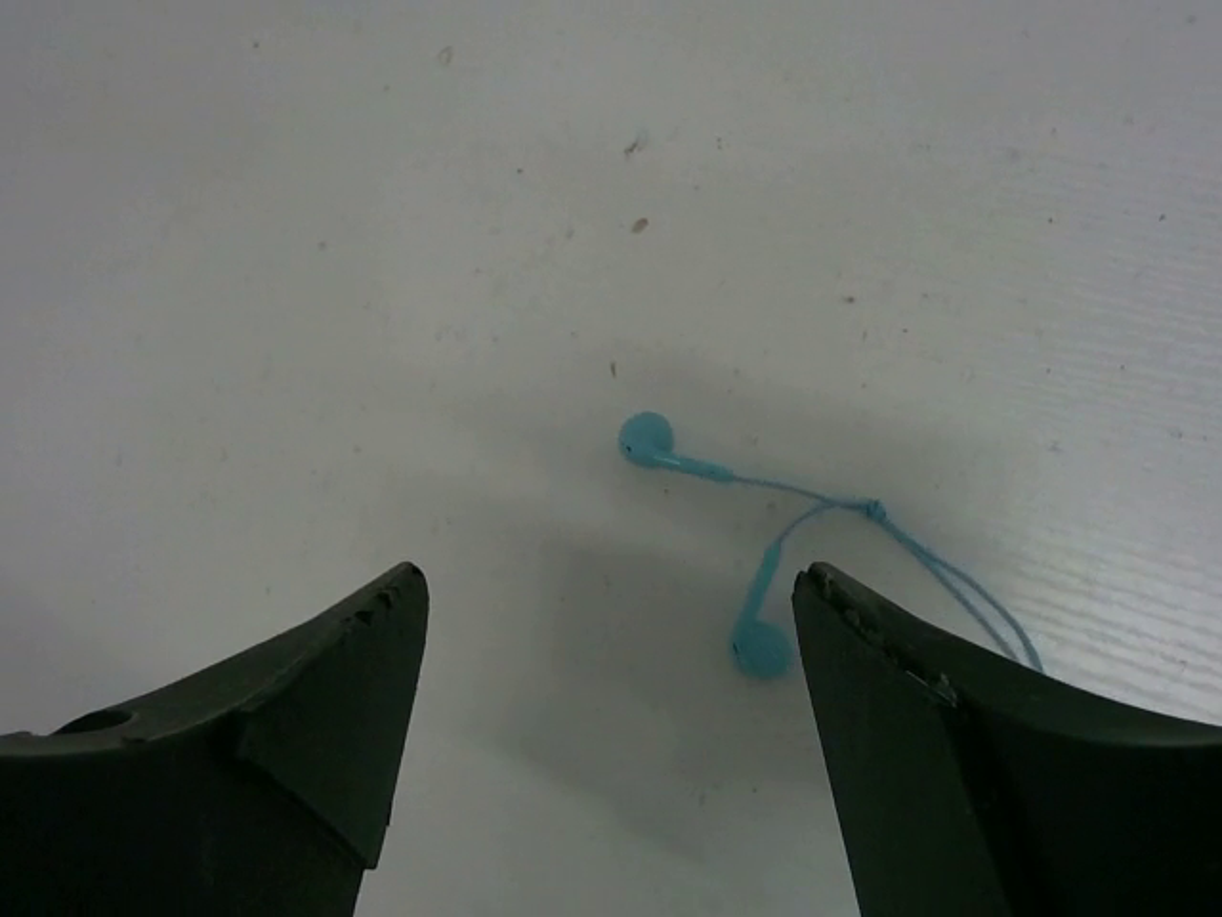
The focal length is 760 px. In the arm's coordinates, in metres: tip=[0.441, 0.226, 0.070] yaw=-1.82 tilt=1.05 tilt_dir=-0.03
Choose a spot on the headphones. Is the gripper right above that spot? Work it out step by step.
Headphones: pixel (760, 648)
Spot straight below the gripper: (709, 582)
Gap right in the image ≈ 0.014 m
Gap up in the image ≈ -0.018 m
Image right, in the arm's axes = (cos(yaw), sin(yaw)) = (cos(-1.82), sin(-1.82)) = (-0.247, -0.969)
Image up, in the arm's axes = (-sin(yaw), cos(yaw)) = (0.969, -0.247)
Move = gap right × image right + gap up × image up = 0.014 × (-0.247, -0.969) + (-0.018) × (0.969, -0.247) = (-0.021, -0.009) m
Goal = tip + move = (0.441, 0.226) + (-0.021, -0.009) = (0.420, 0.217) m
Length of the move = √((-0.021)² + (-0.009)²) = 0.023 m
Lined up (within 0.02 m)? 0.023 ≥ 0.02, so no
